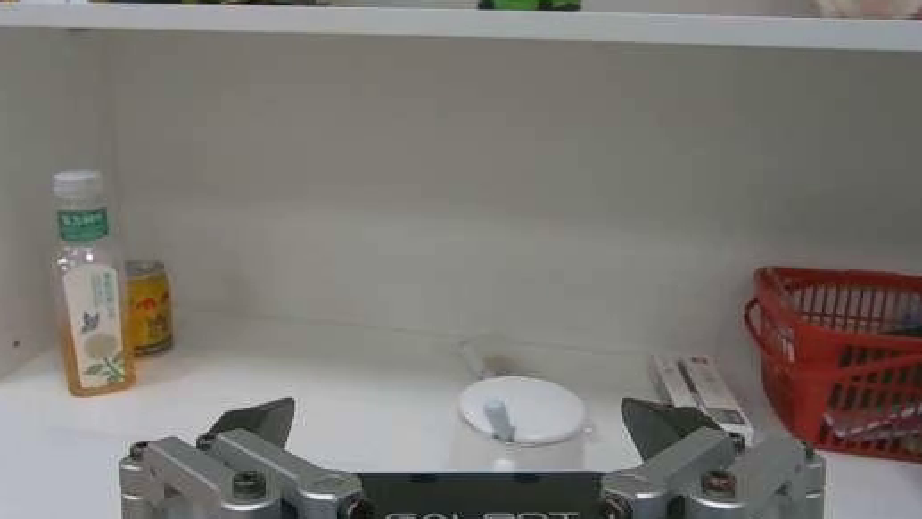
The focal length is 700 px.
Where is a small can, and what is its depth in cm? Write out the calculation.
Location: (148, 289)
Edge pixels: (146, 261), (154, 352)
Span in pixels = √((154 − 146)² + (352 − 261)²) = 91 px
Physical span ≈ 9.5 cm
Depth = focal length × physical span / span in pixels = 700 × 9.5 / 91 = 73.1 cm
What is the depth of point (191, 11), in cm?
51.1
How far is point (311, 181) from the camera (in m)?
0.79
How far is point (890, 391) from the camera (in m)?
0.55
